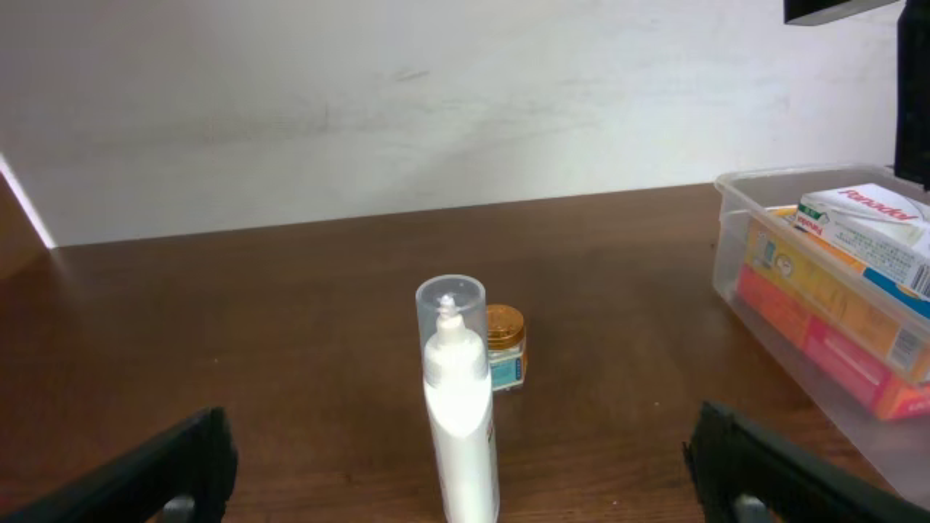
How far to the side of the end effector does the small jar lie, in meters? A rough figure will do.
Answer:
right 0.03 m
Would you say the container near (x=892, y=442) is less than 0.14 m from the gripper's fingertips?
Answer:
no
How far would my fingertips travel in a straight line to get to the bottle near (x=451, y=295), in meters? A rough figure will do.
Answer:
0.10 m
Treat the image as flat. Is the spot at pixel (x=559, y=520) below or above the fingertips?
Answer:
below
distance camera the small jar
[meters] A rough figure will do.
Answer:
0.32 m
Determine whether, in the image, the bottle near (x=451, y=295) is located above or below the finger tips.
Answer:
above
